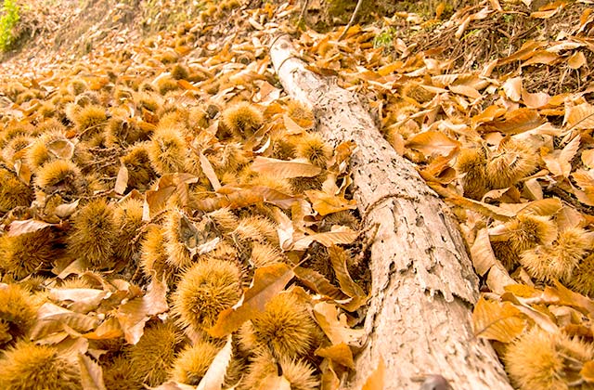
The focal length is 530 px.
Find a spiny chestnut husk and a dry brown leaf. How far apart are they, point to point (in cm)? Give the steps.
Spiny chestnut husk: at (281, 329), depth ≈ 49.5 cm
Dry brown leaf: at (253, 298), depth ≈ 51.0 cm
Offset across the image ≈ 3.7 cm
Depth offset = 51.0 − 49.5 = 1.5 cm
Total distance = √(offset across the image² + depth offset²) = √(3.7² + 1.5²) = 4.0 cm
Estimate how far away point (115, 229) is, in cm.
64.8
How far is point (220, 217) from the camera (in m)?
0.617
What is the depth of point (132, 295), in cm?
56.8
